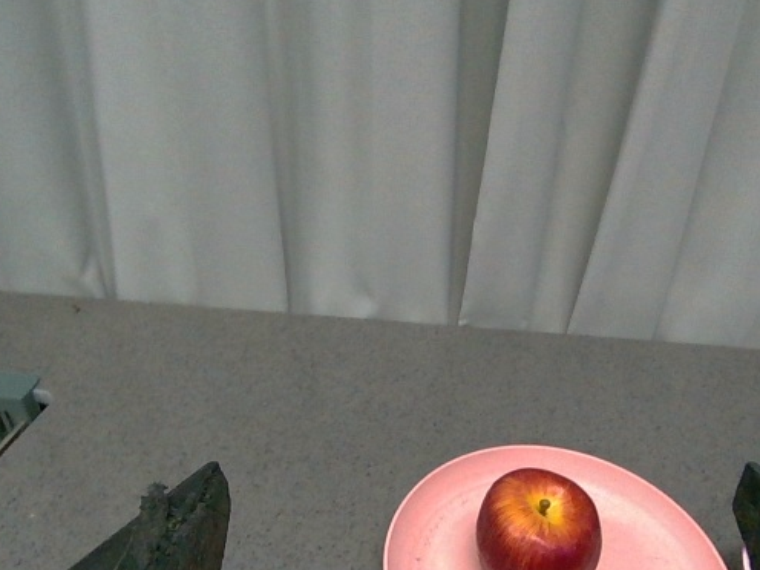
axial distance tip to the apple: 19 cm.
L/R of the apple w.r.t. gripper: Right.
